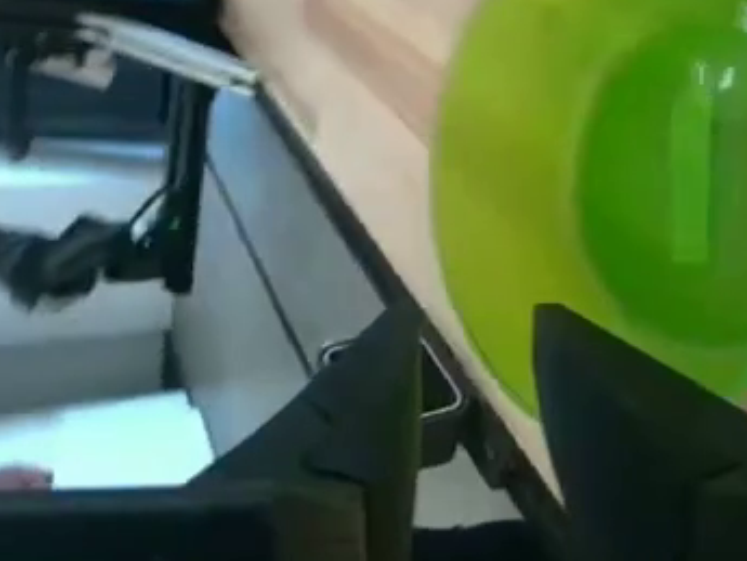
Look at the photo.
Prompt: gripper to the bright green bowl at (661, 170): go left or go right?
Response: right

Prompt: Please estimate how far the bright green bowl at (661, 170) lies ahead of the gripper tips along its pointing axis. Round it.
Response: about 0.09 m

